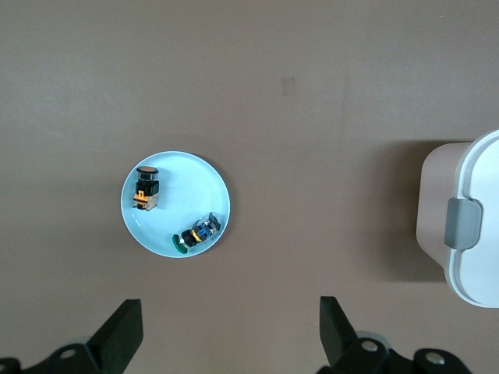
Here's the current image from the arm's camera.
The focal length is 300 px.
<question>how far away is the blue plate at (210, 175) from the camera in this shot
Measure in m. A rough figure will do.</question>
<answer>0.51m</answer>
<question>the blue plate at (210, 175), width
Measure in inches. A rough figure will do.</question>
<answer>7in</answer>
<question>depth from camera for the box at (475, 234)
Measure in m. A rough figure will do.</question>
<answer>0.37m</answer>
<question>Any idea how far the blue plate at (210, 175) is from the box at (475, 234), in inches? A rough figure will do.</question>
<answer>15in</answer>
